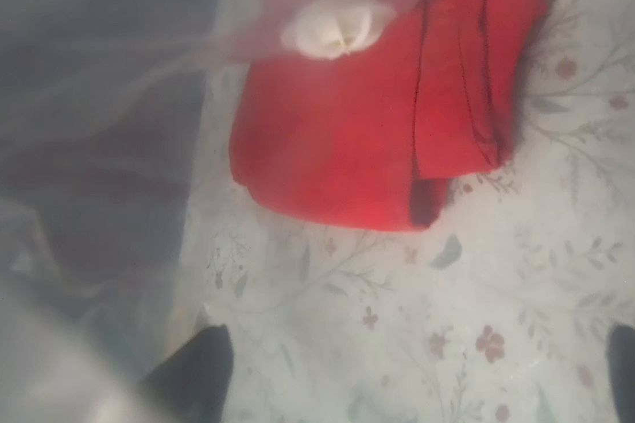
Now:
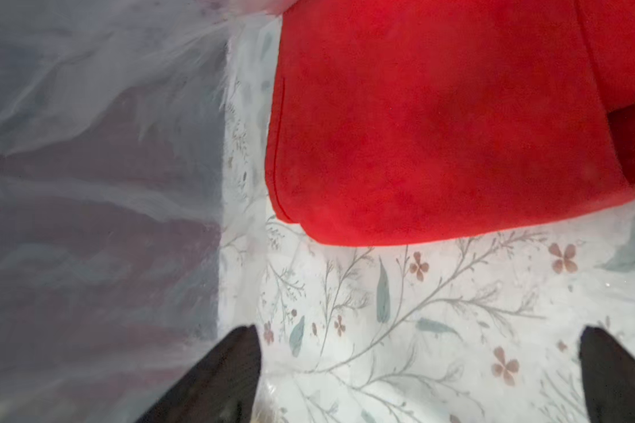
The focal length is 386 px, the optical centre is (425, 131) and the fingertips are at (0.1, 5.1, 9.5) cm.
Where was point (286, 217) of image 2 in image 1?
[241, 182]
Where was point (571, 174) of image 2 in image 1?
[390, 209]
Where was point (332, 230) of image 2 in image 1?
[271, 200]
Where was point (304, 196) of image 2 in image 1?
[255, 173]
